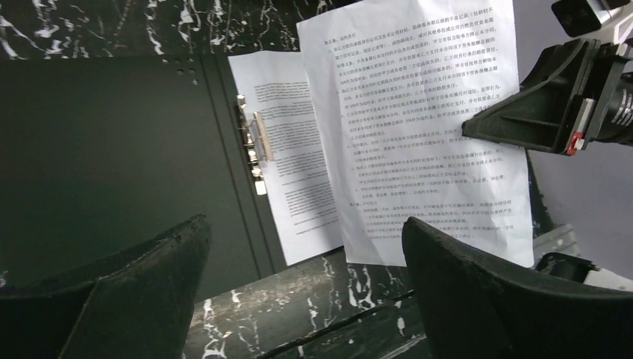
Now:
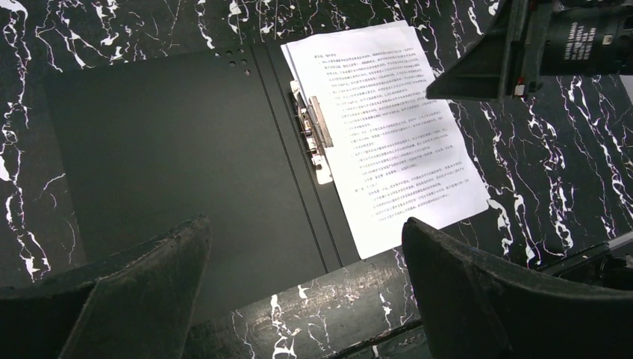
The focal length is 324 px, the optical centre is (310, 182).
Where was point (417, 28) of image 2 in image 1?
hidden
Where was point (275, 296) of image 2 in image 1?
[209, 300]
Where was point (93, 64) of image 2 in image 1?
[26, 56]
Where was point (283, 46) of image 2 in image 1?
[229, 59]
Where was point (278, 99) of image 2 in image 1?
[224, 111]
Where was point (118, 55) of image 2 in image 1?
[56, 49]
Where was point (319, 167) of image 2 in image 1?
[259, 178]
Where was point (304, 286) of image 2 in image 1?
[238, 291]
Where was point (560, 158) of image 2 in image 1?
hidden
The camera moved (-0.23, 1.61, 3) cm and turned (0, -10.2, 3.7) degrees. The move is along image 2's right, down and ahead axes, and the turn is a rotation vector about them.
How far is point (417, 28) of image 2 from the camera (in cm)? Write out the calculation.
In image 1: hidden, so can't triangulate
Depth ≈ 49.4 cm
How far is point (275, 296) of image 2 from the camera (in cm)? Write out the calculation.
In image 1: (209, 300)
Lens distortion: small
With the camera's turn undone = (209, 300) rotated by (0, 10.2, -3.7) degrees = (277, 300)
Shift in y = 300 - 296 = 4 px, too small to triangulate
Depth ≈ 36.2 cm
